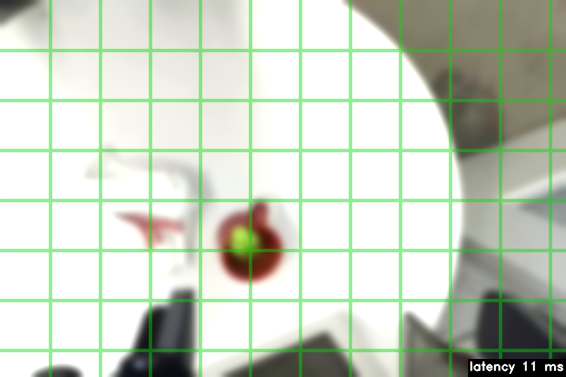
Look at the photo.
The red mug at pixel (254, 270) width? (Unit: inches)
Around 3.8 inches, I'd say.
